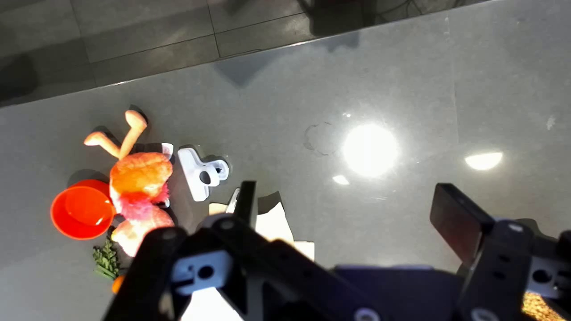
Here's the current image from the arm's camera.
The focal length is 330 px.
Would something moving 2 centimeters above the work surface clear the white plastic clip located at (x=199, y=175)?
No

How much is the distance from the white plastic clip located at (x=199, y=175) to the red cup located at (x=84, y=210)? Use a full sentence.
The white plastic clip located at (x=199, y=175) and the red cup located at (x=84, y=210) sit about 22.4 centimeters from each other.

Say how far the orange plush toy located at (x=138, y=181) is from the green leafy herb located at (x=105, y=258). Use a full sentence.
The segment joining the orange plush toy located at (x=138, y=181) and the green leafy herb located at (x=105, y=258) has a length of 20.7 centimeters.

